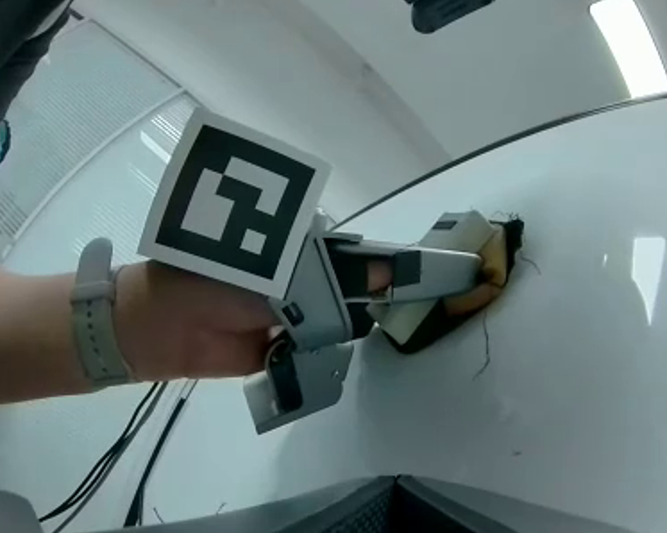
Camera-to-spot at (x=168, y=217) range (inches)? 4.4 inches.
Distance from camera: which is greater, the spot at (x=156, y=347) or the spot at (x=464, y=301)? The spot at (x=464, y=301).
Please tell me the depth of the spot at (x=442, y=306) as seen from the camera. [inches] 6.5 inches.
